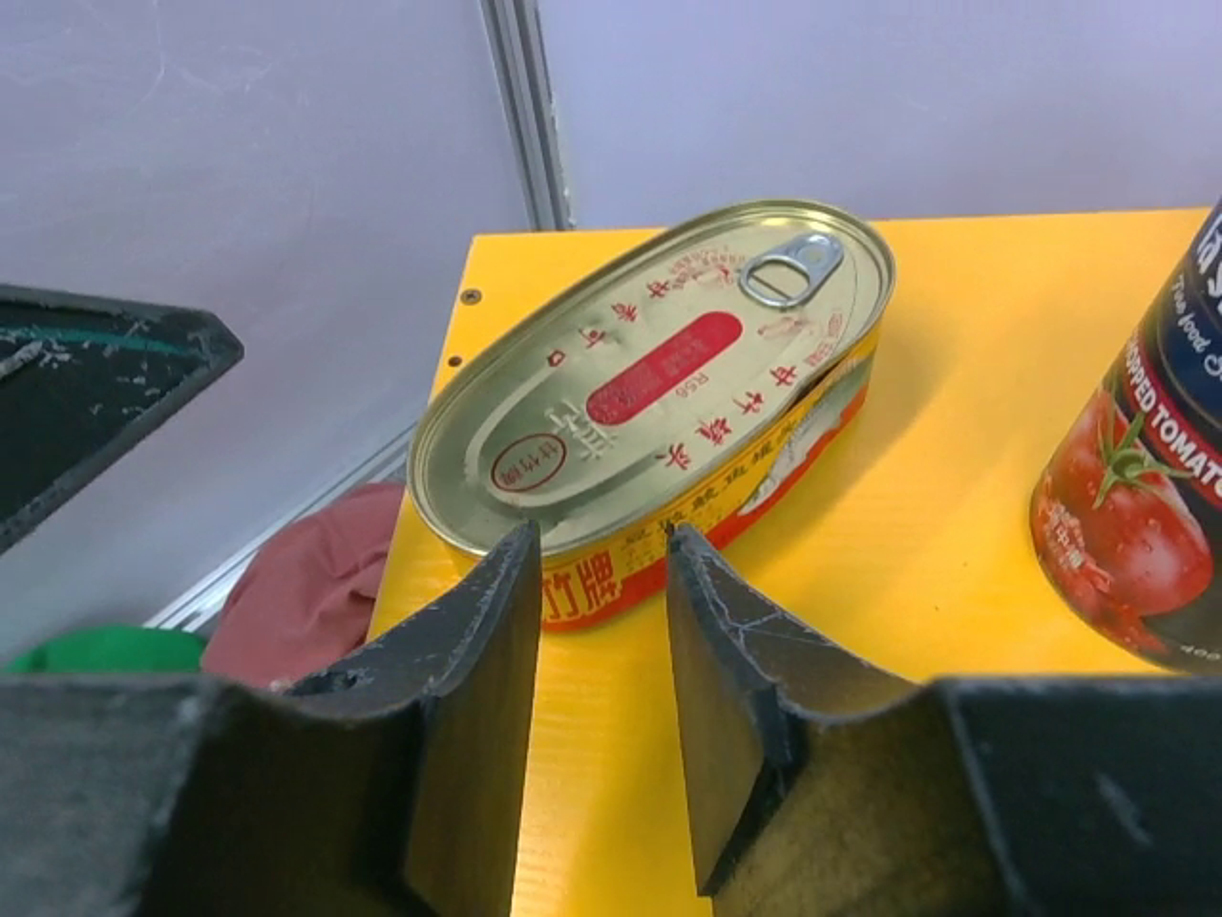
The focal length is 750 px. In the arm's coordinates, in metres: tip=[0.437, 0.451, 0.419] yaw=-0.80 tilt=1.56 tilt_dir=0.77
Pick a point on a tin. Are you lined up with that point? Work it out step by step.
Tin: pixel (669, 396)
Spot straight below the gripper: (620, 655)
Error right in the picture ~ 0.016 m
Error up in the picture ~ 0.050 m
Picture right, in the arm's axes = (cos(yaw), sin(yaw)) = (cos(-0.80), sin(-0.80)) = (0.697, -0.717)
Picture up, in the arm's axes = (-sin(yaw), cos(yaw)) = (0.717, 0.697)
Move = error right * picture right + error up * picture up = 0.016 * (0.697, -0.717) + 0.050 * (0.717, 0.697) = (0.047, 0.023) m
Target = tip + move = (0.437, 0.451) + (0.047, 0.023) = (0.484, 0.474) m
Distance to move = sqrt(0.047**2 + 0.023**2) = 0.052 m
Lined up (within 0.02 m)? 0.052 >= 0.02, so no
